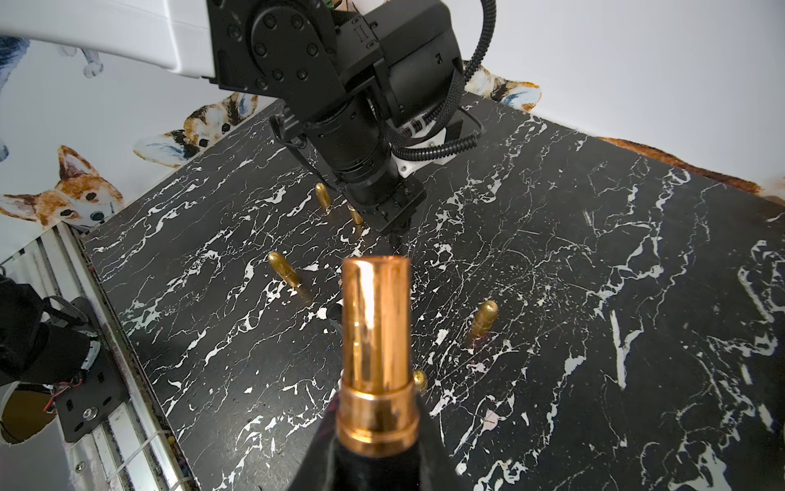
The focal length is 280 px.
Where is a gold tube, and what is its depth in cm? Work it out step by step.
Pixel: (377, 422)
Opposite edges: (343, 356), (409, 356)
Size in pixels = 409 - 343 = 66 px
True size ~ 1.5 cm
Depth = focal length * true size / size in pixels = 280 * 1.5 / 66 = 6.4 cm
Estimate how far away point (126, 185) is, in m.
0.580
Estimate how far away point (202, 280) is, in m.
0.423
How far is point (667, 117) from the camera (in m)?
0.404
